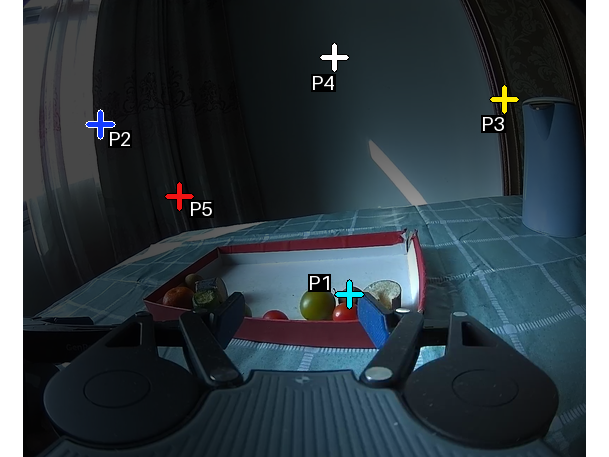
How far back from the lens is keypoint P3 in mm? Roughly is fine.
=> 627 mm
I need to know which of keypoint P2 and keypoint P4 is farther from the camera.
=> keypoint P4
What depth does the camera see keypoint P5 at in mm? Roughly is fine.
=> 1023 mm
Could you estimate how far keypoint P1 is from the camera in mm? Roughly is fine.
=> 246 mm
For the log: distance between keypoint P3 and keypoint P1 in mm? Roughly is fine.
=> 936 mm
